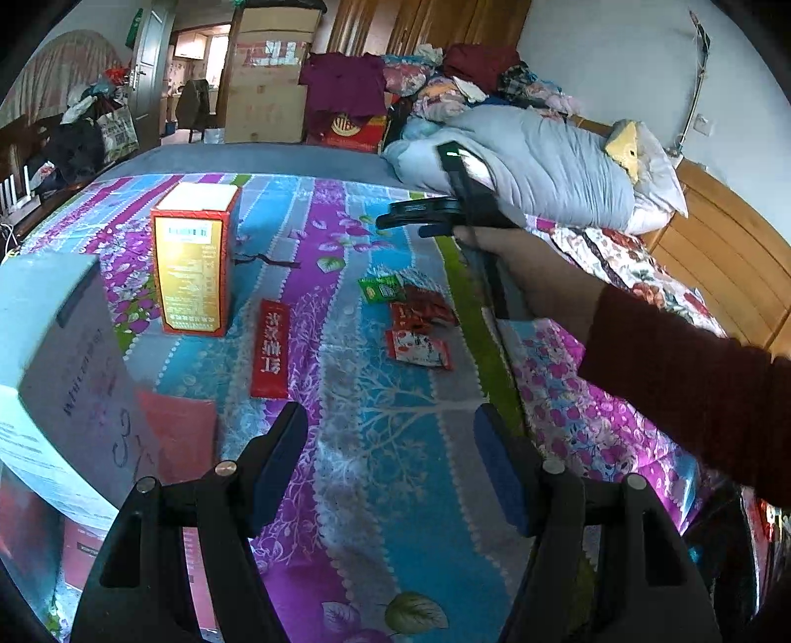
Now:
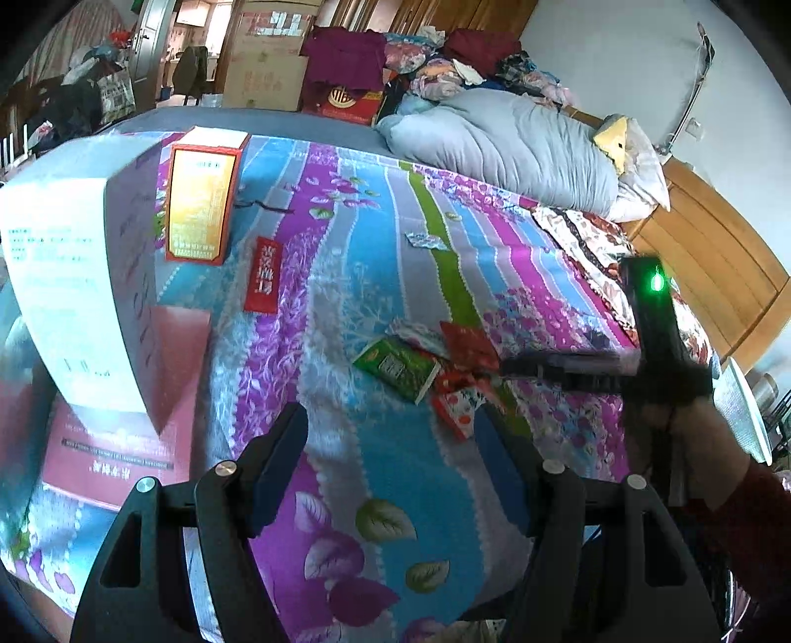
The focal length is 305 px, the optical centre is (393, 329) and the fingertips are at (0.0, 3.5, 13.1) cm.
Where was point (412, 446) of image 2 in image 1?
[440, 537]
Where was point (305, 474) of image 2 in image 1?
[331, 580]
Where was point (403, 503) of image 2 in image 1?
[433, 594]
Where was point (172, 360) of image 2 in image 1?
[176, 459]
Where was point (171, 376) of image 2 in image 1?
[177, 478]
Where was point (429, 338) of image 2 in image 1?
[455, 407]
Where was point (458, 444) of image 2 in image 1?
[489, 526]
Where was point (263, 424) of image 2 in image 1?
[281, 536]
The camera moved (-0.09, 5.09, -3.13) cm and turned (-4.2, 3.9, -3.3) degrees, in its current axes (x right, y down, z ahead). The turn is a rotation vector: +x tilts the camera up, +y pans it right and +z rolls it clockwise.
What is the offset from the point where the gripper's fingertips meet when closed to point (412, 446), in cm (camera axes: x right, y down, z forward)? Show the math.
Match in image 1: (440, 537)
Lens distortion: too large to triangulate
Estimated depth: about 23.7 cm
Right of the camera: about 1.5 cm
Down from the camera: about 9.6 cm
Offset = (right, down, depth) - fingertips = (1.5, 9.6, 23.7) - (0.0, 3.5, 13.1) = (1.5, 6.1, 10.6) cm
Would the fingertips close on that exact spot? no
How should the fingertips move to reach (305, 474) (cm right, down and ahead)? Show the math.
Match in image 1: (331, 580)
Lens distortion: too large to triangulate
Estimated depth: about 19.0 cm
Right of the camera: about -6.2 cm
Down from the camera: about 10.1 cm
Offset = (right, down, depth) - fingertips = (-6.2, 10.1, 19.0) - (0.0, 3.5, 13.1) = (-6.2, 6.6, 5.9) cm
Would the fingertips close on that exact spot? no
